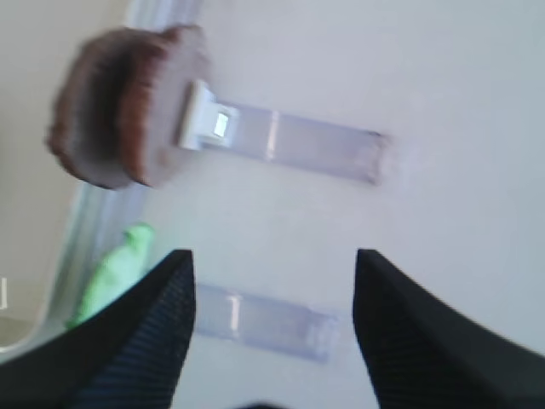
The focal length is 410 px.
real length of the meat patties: 8 centimeters
